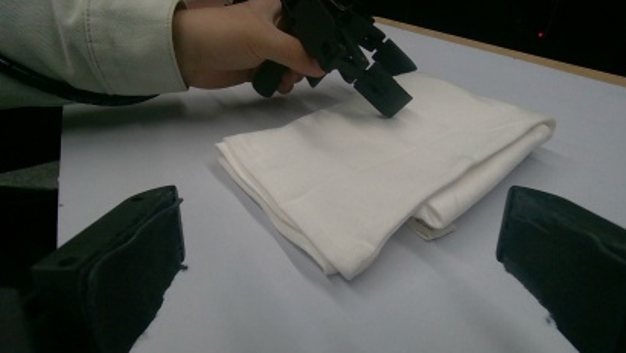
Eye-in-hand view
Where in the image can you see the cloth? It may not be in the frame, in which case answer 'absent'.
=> column 370, row 168
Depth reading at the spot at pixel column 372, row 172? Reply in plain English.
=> The z-distance from the camera to the spot at pixel column 372, row 172 is 0.203 m.
